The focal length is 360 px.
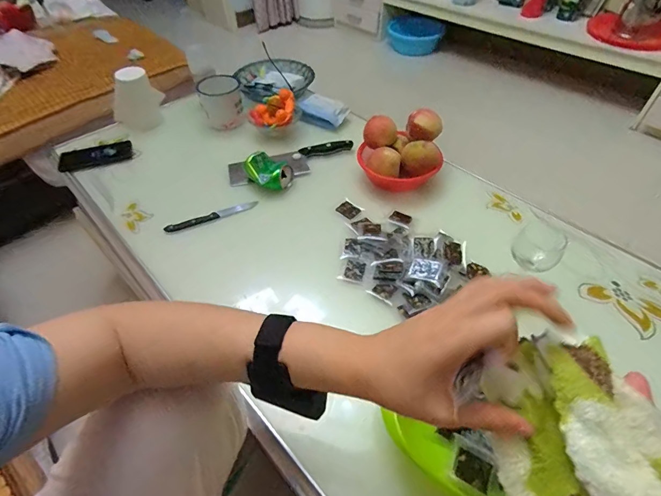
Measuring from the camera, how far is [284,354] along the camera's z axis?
0.29m

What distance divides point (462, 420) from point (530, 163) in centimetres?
251.3

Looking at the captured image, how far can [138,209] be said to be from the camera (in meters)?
0.77

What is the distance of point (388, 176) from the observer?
767 mm

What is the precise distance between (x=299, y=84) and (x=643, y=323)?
3.244 feet

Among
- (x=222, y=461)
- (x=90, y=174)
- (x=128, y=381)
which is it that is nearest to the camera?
(x=128, y=381)

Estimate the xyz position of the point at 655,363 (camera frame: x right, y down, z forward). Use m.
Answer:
(0.480, 0.170, 0.538)

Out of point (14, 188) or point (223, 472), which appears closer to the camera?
point (223, 472)

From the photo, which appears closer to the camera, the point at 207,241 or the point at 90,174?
the point at 207,241

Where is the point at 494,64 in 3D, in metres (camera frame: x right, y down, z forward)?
(1.043, -1.166, 2.315)

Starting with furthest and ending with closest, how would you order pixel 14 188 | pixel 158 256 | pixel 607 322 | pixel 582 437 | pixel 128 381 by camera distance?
pixel 14 188, pixel 158 256, pixel 607 322, pixel 128 381, pixel 582 437

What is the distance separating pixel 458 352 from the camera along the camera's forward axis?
24.4 centimetres

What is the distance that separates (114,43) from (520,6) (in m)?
2.12

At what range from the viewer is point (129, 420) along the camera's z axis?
32.2 cm

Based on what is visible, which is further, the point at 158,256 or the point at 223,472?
the point at 158,256

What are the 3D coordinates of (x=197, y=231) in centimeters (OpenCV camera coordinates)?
(-27.4, -3.4, 74.8)

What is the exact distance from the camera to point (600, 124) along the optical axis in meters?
1.97

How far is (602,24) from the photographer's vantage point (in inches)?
70.75

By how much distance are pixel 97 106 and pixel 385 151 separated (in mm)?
1079

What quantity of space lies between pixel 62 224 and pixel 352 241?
1.07 m

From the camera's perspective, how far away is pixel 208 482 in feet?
1.26

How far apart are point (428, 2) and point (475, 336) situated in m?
2.61

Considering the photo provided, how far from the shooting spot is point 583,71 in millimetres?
1943
